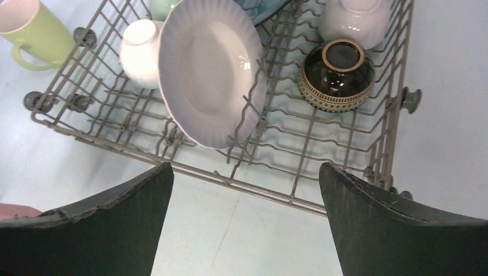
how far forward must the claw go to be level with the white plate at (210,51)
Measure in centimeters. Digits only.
20
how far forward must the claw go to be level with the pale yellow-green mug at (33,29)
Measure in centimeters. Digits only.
30
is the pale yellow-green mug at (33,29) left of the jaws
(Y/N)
Y
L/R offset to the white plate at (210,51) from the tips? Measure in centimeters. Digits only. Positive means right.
-4
